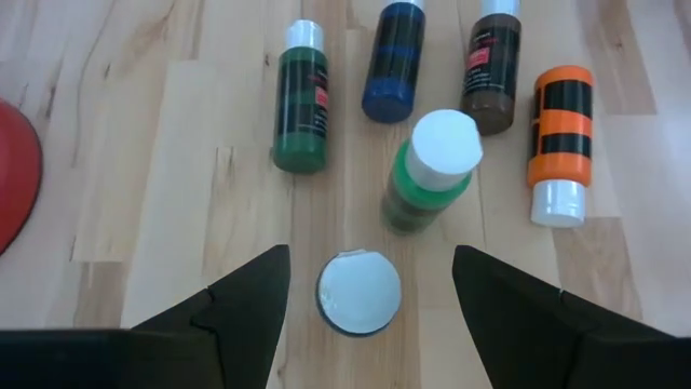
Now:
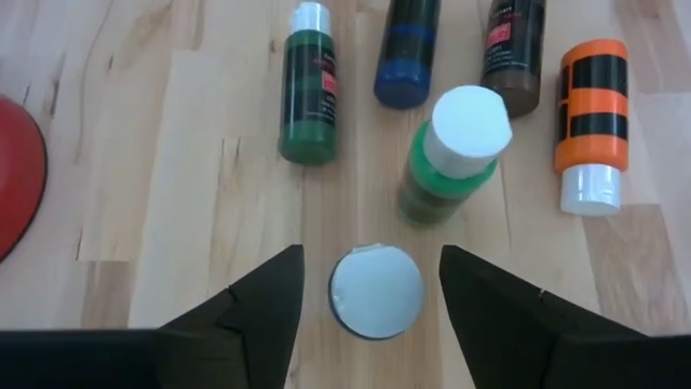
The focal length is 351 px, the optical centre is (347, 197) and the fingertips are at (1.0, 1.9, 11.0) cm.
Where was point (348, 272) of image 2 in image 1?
[334, 275]
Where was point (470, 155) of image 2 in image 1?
[445, 171]
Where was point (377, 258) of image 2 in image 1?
[361, 262]
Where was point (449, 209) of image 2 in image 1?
[428, 218]
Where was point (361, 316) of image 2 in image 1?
[346, 314]
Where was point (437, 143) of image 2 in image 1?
[417, 160]
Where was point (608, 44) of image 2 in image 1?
[575, 71]
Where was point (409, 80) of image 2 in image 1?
[395, 97]
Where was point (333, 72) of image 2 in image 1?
[325, 87]
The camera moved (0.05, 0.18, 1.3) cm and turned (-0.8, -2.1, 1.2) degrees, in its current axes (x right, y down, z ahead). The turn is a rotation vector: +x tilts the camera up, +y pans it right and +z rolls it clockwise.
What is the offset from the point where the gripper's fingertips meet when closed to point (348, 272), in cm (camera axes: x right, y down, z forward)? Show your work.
Same point in image 1: (334, 275)
Lens distortion: small
Without the rotation = (334, 275) rotated by (0.8, 2.1, -1.2) degrees = (348, 270)
Parallax in y = 270 − 272 = -2 px, too small to triangulate
Depth ≈ 10.3 cm
Right of the camera = (x − centre x) × depth / focal length = (348 − 347) × 10.3 / 351 = 0.0 cm
Down from the camera = (y − centre y) × depth / focal length = (272 − 197) × 10.3 / 351 = 2.2 cm
From the fingertips = (right, down, depth) − fingertips = (0.0, 2.2, 10.3) − (1.0, 1.9, 11.0) = (-1.0, 0.3, -0.7) cm
Would the fingertips close on that exact spot? yes
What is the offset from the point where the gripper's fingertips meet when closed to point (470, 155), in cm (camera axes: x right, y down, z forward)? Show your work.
Same point in image 1: (445, 171)
Lens distortion: small
Without the rotation = (445, 171) rotated by (0.8, 2.1, -1.2) degrees = (459, 164)
Parallax in x = 459 − 470 = -11 px
Pixels from centre = 459 − 347 = 112 px
Depth = (focal length × move right − pixels from centre × move ahead) / parallax = (351 × 0.05 − 112 × 1.3) / (-11) = (17.55 − 145.6) / (-11) = -128.05 / (-11) = 11.6 cm
Right of the camera = (x − centre x) × depth / focal length = (470 − 347) × 11.6 / 351 = 4.1 cm
Down from the camera = (y − centre y) × depth / focal length = (155 − 197) × 11.6 / 351 = -1.4 cm
From the fingertips = (right, down, depth) − fingertips = (4.1, -1.4, 11.6) − (1.0, 1.9, 11.0) = (3.1, -3.3, 0.6) cm
Would the fingertips close on that exact spot? no
